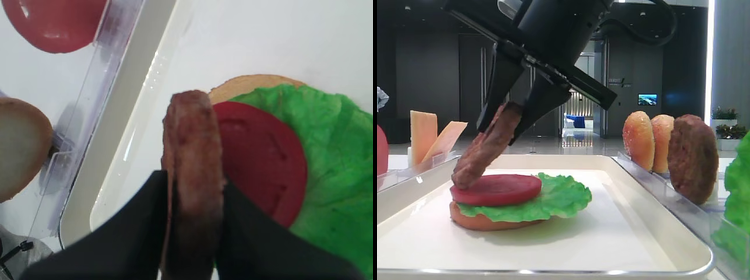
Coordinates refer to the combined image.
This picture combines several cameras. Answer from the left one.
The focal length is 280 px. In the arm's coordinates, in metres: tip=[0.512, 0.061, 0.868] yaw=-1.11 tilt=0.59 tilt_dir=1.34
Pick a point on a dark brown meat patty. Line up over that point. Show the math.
Dark brown meat patty: at (191, 133)
Where the gripper would land: (239, 166)
Offset right in the image ≈ 0.017 m, ignoring height (the point only appears left of the landing spot because of the viewpoint)
Offset up in the image ≈ 0.025 m
Image right, in the arm's axes = (cos(yaw), sin(yaw)) = (cos(-1.11), sin(-1.11)) = (0.445, -0.896)
Image up, in the arm's axes = (-sin(yaw), cos(yaw)) = (0.896, 0.445)
Move = offset right × image right + offset up × image up = 0.017 × (0.445, -0.896) + 0.025 × (0.896, 0.445) = (0.030, -0.004) m
Goal = tip + move = (0.512, 0.061) + (0.030, -0.004) = (0.542, 0.057) m
Distance to move = √(0.030² + (-0.004)²) = 0.030 m
Lined up to begin with (within 0.02 m)? 0.030 ≥ 0.02, so no
